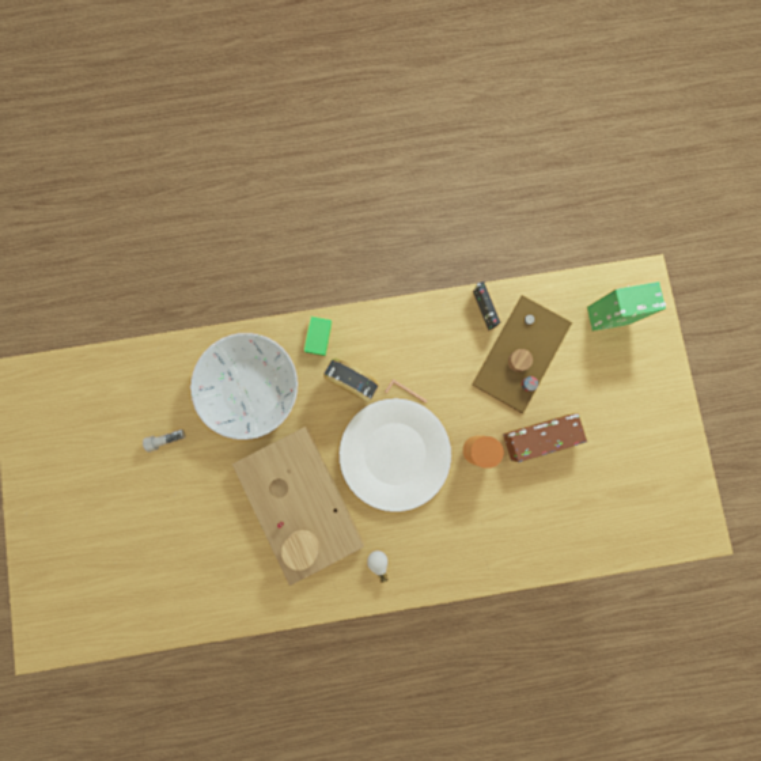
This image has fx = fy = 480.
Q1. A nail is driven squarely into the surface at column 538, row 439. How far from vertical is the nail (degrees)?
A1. 0

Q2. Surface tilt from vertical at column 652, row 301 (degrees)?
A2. 90

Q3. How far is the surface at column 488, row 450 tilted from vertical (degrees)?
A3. 90

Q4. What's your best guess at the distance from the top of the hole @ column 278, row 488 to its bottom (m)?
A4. 0.010

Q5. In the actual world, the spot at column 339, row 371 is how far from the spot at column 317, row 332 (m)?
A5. 0.103

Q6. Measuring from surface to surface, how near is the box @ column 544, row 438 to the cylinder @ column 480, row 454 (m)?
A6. 0.024

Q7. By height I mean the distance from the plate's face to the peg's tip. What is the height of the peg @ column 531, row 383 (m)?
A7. 0.019

